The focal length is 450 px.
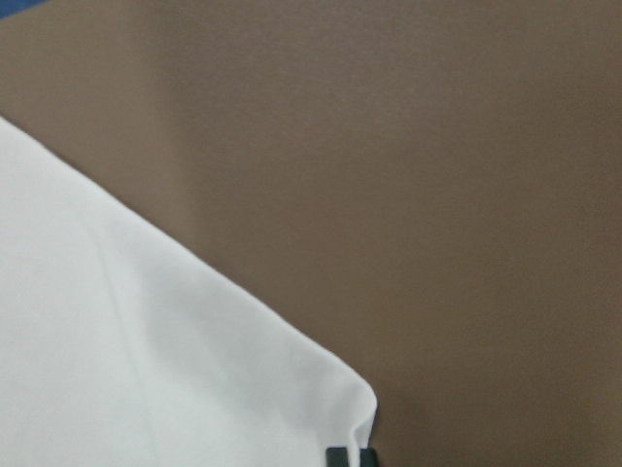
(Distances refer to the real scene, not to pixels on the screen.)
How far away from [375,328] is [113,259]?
0.329ft

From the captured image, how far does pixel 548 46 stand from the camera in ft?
0.464

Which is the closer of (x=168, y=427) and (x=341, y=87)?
(x=341, y=87)

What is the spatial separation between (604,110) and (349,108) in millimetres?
80

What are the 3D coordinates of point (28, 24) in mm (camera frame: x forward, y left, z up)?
(164, 104, 76)

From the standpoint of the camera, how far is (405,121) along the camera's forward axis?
150 millimetres

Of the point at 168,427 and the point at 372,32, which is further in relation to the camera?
the point at 168,427

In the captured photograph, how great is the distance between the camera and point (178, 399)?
17.0 cm

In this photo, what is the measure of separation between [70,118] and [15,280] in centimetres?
6.7

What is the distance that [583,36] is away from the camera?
140mm

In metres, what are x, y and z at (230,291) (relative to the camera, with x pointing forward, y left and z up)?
(0.164, 0.030, -0.022)

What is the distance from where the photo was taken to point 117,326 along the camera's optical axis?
0.561 feet

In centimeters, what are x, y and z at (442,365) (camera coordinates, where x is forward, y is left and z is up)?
(15.7, -4.5, -4.6)

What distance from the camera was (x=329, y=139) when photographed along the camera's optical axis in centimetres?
15.4

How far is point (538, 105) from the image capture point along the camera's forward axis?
14.4 centimetres

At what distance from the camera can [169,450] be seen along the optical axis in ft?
0.567

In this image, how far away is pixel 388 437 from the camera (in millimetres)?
161

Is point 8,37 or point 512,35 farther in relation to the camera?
point 8,37

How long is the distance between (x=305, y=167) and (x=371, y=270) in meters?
0.043
